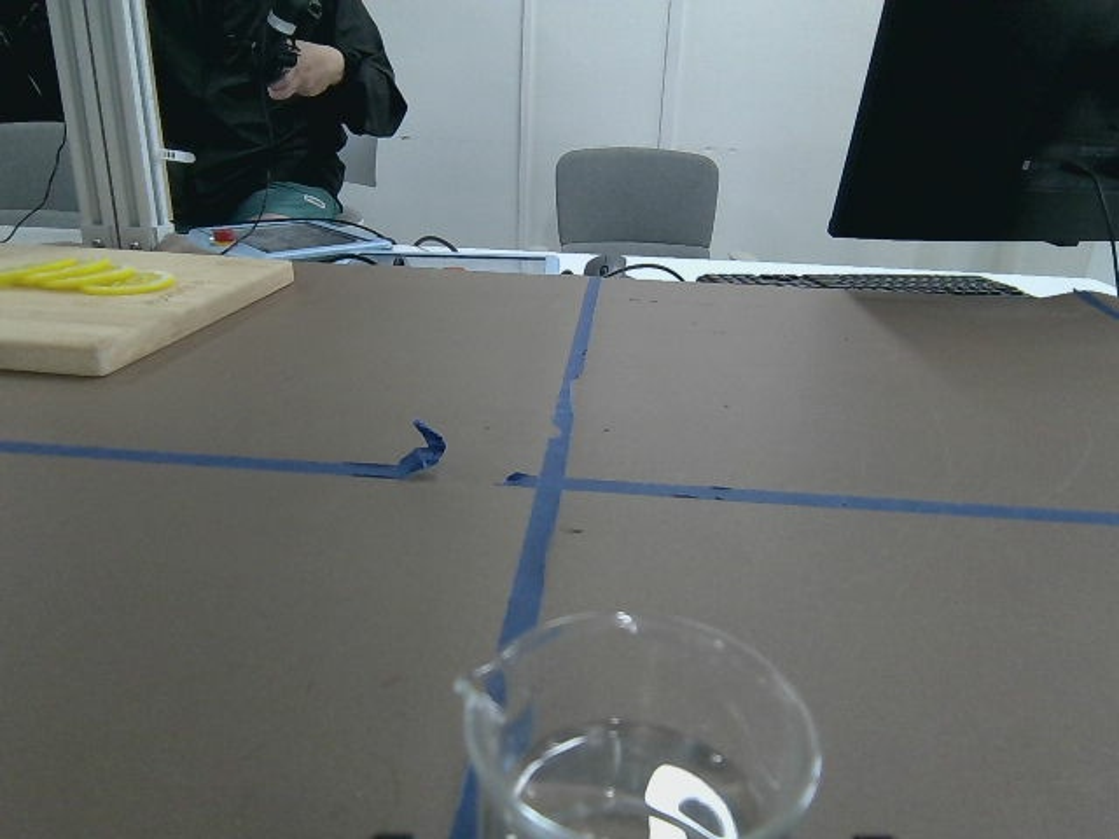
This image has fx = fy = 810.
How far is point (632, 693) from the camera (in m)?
0.212
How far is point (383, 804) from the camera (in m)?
0.175
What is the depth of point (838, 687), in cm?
21.7
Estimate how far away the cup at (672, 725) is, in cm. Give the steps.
True size ≈ 8.8 cm
Endpoints: (464, 725), (813, 725)
Apparent size = 813 - 464 = 349 px
Depth = focal length · true size / apparent size = 810 · 8.8 / 349 = 20.4 cm
